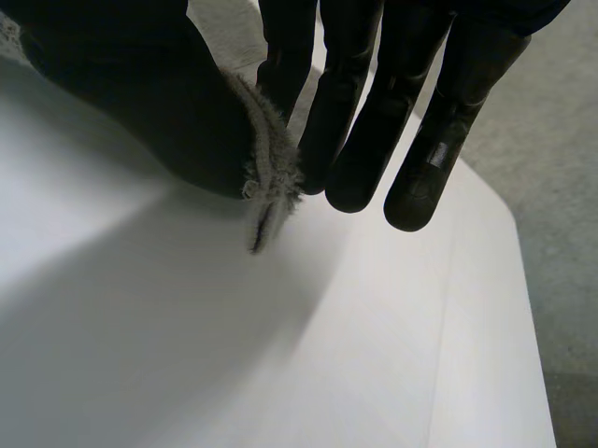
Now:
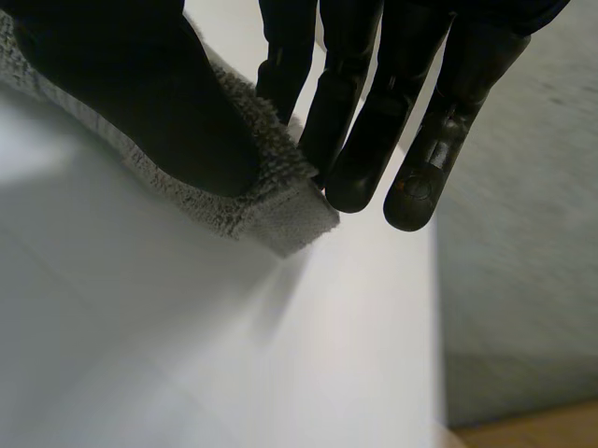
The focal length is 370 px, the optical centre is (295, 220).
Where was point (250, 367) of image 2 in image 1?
[364, 398]
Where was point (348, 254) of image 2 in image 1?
[422, 295]
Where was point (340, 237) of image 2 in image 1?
[414, 281]
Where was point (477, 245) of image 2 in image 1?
[536, 267]
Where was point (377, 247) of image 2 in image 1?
[445, 286]
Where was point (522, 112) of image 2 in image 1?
[572, 137]
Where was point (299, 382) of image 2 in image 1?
[399, 409]
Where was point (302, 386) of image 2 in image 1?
[402, 413]
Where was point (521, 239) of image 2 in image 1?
[583, 259]
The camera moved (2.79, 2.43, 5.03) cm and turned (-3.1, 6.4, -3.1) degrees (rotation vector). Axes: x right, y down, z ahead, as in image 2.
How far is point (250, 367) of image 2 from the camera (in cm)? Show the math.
In image 1: (364, 398)
Lens distortion: small
Without the rotation = (364, 398) rotated by (3.1, -6.4, 3.1) degrees = (312, 374)
Shift in x = 312 − 250 = 62 px
Pixels from centre = 312 − 295 = 17 px
Depth = (focal length × move right − pixels from centre × move ahead) ÷ shift = (370 × 2.79 − 17 × 5.03) ÷ 62 = (1032.3 − 85.51) ÷ 62 = 946.79 ÷ 62 = 15.3 cm
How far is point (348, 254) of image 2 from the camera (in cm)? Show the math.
In image 1: (422, 295)
Lens distortion: small
Without the rotation = (422, 295) rotated by (3.1, -6.4, 3.1) degrees = (373, 278)
Shift in x = 373 − 348 = 25 px
Pixels from centre = 373 − 295 = 78 px
Depth = (focal length × move right − pixels from centre × move ahead) ÷ shift = (370 × 2.79 − 78 × 5.03) ÷ 25 = (1032.3 − 392.34) ÷ 25 = 639.96 ÷ 25 = 25.6 cm
